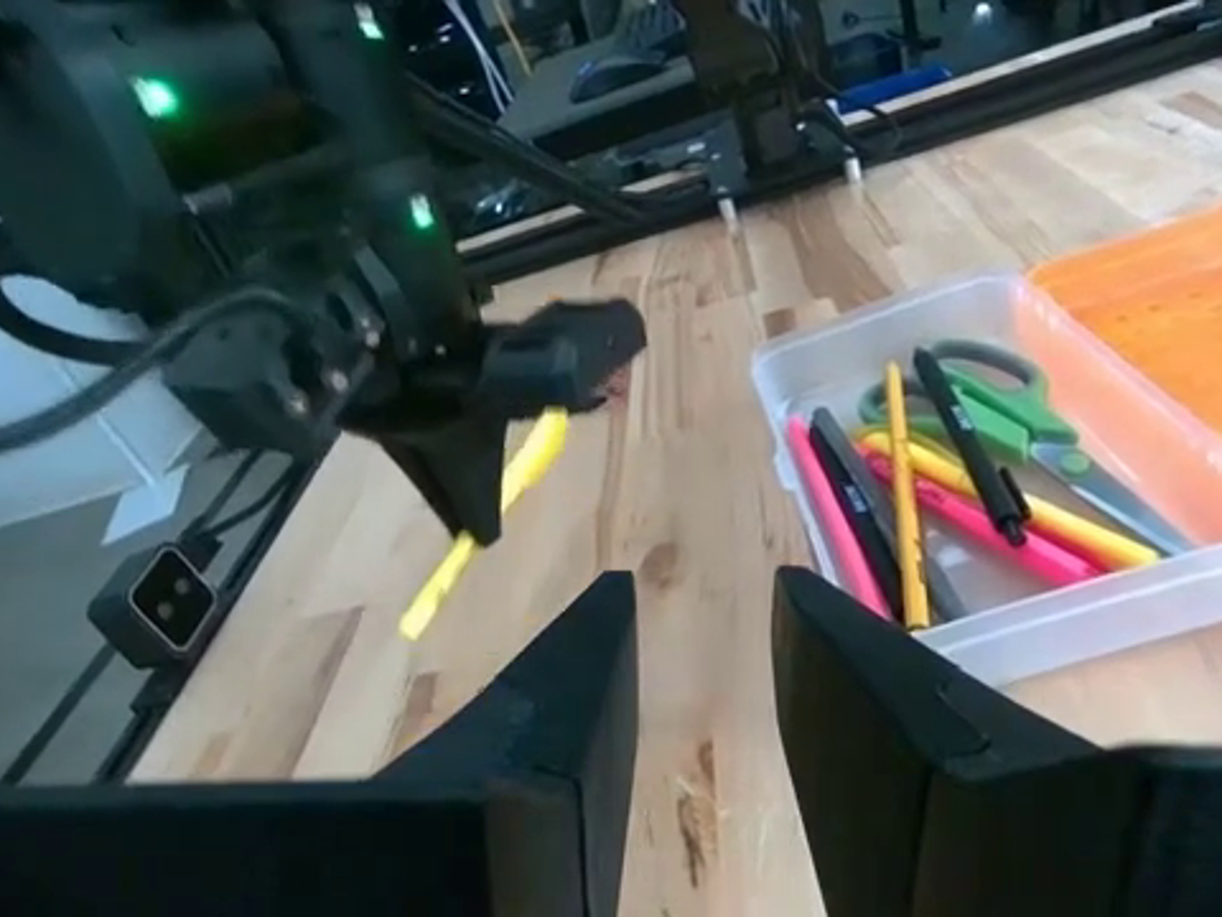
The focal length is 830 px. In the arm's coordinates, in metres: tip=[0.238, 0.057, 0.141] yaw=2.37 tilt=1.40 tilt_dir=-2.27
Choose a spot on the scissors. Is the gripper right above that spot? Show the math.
Scissors: pixel (1027, 434)
Where the gripper would land: below the picture
Offset right in the picture: about 0.110 m
Offset up in the picture: about 0.211 m
Picture right, in the arm's axes = (cos(yaw), sin(yaw)) = (cos(2.37), sin(2.37)) = (-0.717, 0.697)
Picture up, in the arm's axes = (-sin(yaw), cos(yaw)) = (-0.697, -0.717)
Move = offset right * picture right + offset up * picture up = 0.110 * (-0.717, 0.697) + 0.211 * (-0.697, -0.717) = (-0.226, -0.075) m
New position = tip + move = (0.238, 0.057) + (-0.226, -0.075) = (0.012, -0.018) m
Distance to move = sqrt((-0.226)^2 + (-0.075)^2) = 0.238 m
Lined up (within 0.02 m)? 0.238 >= 0.02, so no
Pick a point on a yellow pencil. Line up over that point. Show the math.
Yellow pencil: pixel (907, 531)
Where the gripper would land: below the picture
Offset right in the picture: about 0.050 m
Offset up in the picture: about 0.166 m
Picture right, in the arm's axes = (cos(yaw), sin(yaw)) = (cos(2.37), sin(2.37)) = (-0.717, 0.697)
Picture up, in the arm's axes = (-sin(yaw), cos(yaw)) = (-0.697, -0.717)
Move = offset right * picture right + offset up * picture up = 0.050 * (-0.717, 0.697) + 0.166 * (-0.697, -0.717) = (-0.152, -0.084) m
New position = tip + move = (0.238, 0.057) + (-0.152, -0.084) = (0.086, -0.027) m
Distance to move = sqrt((-0.152)^2 + (-0.084)^2) = 0.174 m
Lined up before moving (within 0.02 m)? 0.174 >= 0.02, so no
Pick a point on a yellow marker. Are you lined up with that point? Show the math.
Yellow marker: pixel (535, 457)
Where the gripper would land: below the picture
Offset right in the picture: about -0.093 m
Offset up in the picture: about 0.245 m
Picture right, in the arm's axes = (cos(yaw), sin(yaw)) = (cos(2.37), sin(2.37)) = (-0.717, 0.697)
Picture up, in the arm's axes = (-sin(yaw), cos(yaw)) = (-0.697, -0.717)
Move = offset right * picture right + offset up * picture up = -0.093 * (-0.717, 0.697) + 0.245 * (-0.697, -0.717) = (-0.104, -0.240) m
New position = tip + move = (0.238, 0.057) + (-0.104, -0.240) = (0.134, -0.183) m
Distance to move = sqrt((-0.104)^2 + (-0.240)^2) = 0.262 m
Lined up (within 0.02 m)? 0.262 >= 0.02, so no
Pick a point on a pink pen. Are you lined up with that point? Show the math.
Pink pen: pixel (1039, 556)
Where the gripper would land: below the picture
Offset right in the picture: about 0.087 m
Offset up in the picture: about 0.139 m
Picture right, in the arm's axes = (cos(yaw), sin(yaw)) = (cos(2.37), sin(2.37)) = (-0.717, 0.697)
Picture up, in the arm's axes = (-sin(yaw), cos(yaw)) = (-0.697, -0.717)
Move = offset right * picture right + offset up * picture up = 0.087 * (-0.717, 0.697) + 0.139 * (-0.697, -0.717) = (-0.159, -0.039) m
New position = tip + move = (0.238, 0.057) + (-0.159, -0.039) = (0.079, 0.018) m
Distance to move = sqrt((-0.159)^2 + (-0.039)^2) = 0.164 m
Lined up (within 0.02 m)? 0.164 >= 0.02, so no
